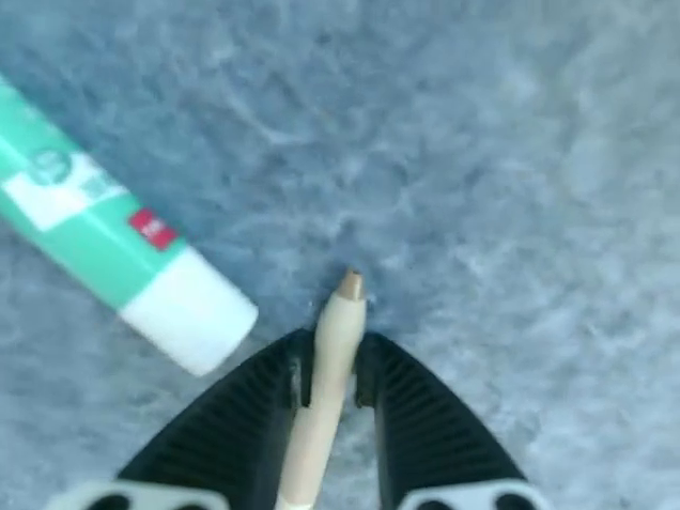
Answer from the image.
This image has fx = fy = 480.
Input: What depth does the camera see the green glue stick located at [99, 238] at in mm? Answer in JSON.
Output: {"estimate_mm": 104}
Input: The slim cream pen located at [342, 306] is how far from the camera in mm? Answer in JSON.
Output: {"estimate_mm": 122}
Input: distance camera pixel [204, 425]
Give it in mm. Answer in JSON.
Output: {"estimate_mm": 93}
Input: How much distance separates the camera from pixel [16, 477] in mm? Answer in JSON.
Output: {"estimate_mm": 152}
